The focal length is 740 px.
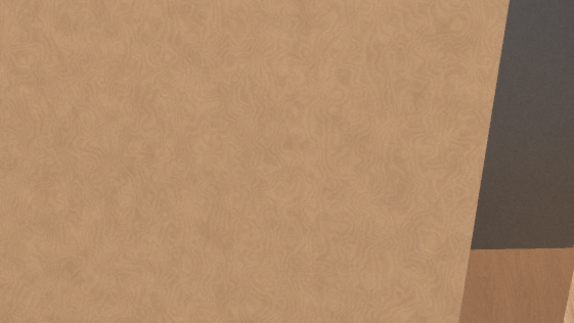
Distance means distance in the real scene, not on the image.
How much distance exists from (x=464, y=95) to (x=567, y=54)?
1.348 feet

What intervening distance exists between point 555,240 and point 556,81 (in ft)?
0.589

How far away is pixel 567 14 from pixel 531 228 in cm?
22.9

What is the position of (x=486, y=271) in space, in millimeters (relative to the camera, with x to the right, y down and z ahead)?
(736, 405, 2730)

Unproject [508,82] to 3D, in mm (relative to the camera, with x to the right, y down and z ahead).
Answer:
(221, -79, 733)

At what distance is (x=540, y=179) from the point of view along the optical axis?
0.776 m

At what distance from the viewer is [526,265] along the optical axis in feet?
9.214

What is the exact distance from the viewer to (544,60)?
0.733 m

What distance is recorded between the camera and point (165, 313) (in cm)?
46.3

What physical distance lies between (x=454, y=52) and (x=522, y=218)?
0.459 metres

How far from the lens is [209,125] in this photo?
42.0 centimetres

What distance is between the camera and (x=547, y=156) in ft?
2.523

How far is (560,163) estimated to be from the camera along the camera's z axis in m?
0.774

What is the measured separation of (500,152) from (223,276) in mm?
411

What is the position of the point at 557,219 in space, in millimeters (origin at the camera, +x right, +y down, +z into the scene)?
(292, 62, 796)

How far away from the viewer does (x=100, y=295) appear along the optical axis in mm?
472

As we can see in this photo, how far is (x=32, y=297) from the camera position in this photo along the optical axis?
486 millimetres
